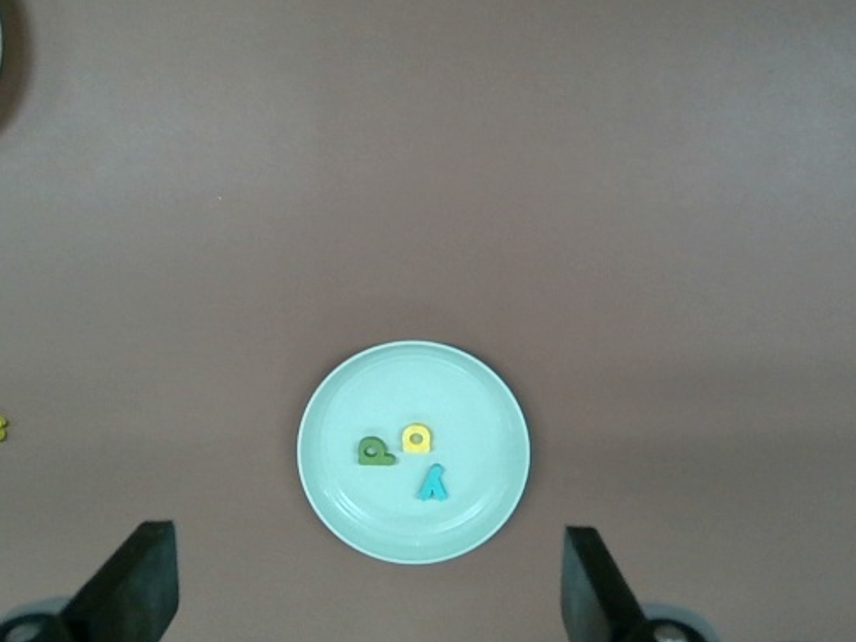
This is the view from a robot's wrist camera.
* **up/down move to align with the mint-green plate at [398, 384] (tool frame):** down: 6 cm
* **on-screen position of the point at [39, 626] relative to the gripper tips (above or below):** below
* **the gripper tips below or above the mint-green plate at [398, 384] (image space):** below
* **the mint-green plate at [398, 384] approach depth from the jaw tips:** 41 cm
